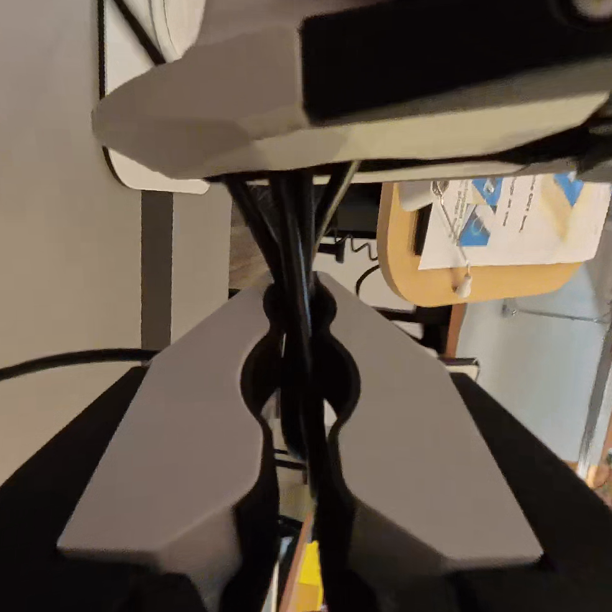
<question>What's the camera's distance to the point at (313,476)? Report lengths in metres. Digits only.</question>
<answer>0.113</answer>
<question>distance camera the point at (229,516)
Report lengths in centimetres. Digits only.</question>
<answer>6.7</answer>
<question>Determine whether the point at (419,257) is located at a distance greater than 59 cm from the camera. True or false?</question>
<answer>False</answer>
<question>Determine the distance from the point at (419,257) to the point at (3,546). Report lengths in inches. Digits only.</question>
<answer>10.8</answer>
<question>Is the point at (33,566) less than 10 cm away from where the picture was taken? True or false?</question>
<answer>True</answer>
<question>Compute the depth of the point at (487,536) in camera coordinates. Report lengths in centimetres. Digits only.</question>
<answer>6.6</answer>
